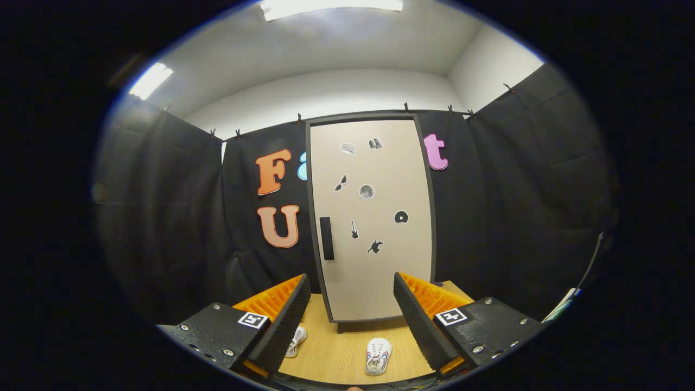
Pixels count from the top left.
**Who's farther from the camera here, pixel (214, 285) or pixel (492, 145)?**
Pixel (492, 145)

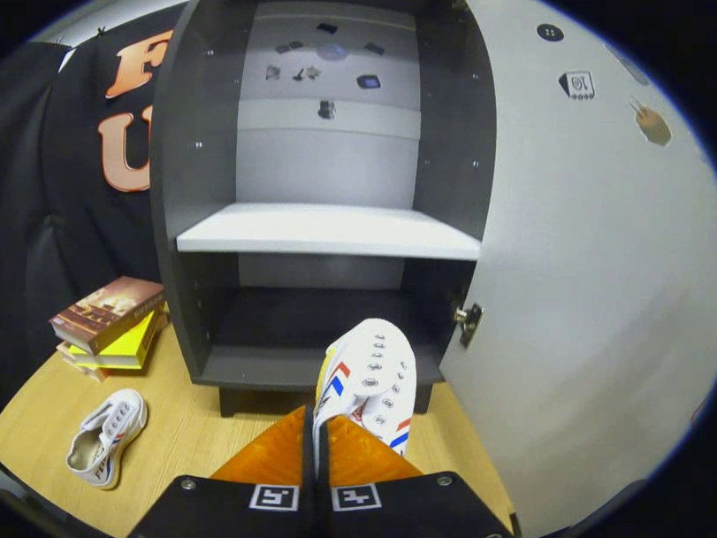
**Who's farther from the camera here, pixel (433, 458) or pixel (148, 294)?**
Pixel (148, 294)

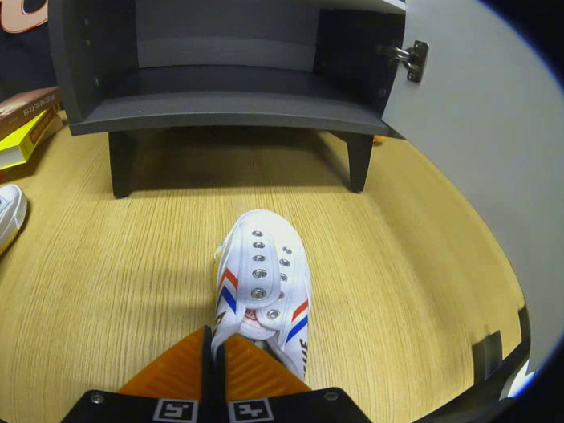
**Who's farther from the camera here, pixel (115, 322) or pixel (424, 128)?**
Pixel (424, 128)

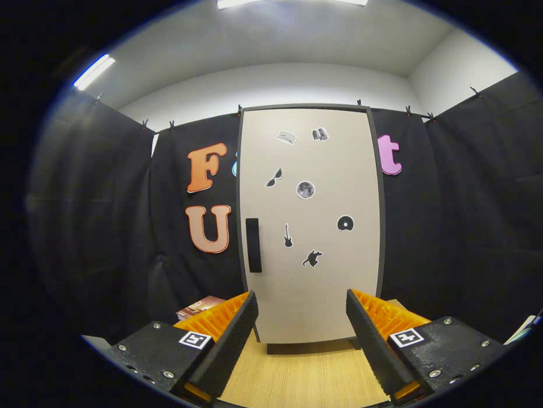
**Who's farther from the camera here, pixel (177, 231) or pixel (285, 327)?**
Pixel (177, 231)

